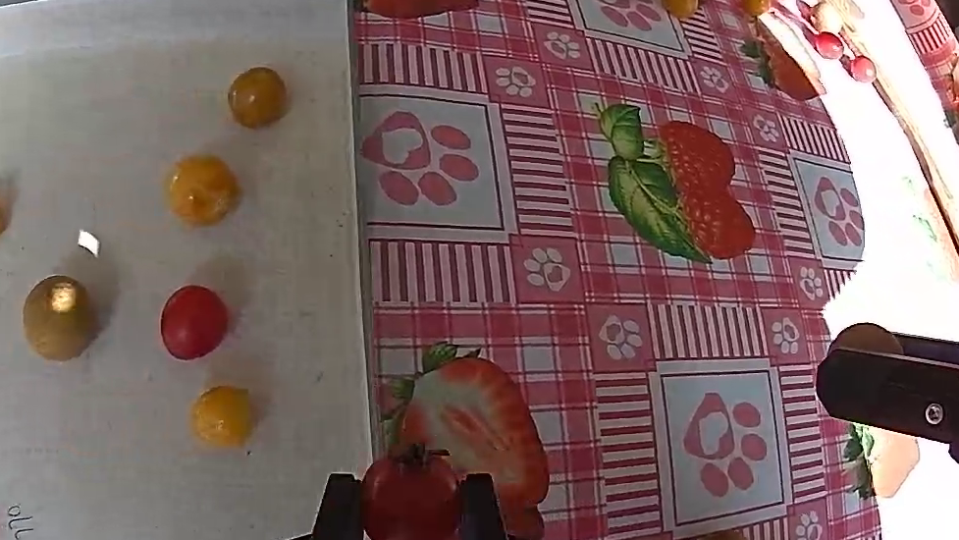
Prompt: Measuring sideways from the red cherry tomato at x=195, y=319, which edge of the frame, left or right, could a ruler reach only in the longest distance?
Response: Right

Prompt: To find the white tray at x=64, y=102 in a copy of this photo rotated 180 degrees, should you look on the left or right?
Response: Right

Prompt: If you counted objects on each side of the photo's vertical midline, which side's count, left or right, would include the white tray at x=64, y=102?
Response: Left

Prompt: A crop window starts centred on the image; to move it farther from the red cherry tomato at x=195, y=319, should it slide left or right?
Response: Right

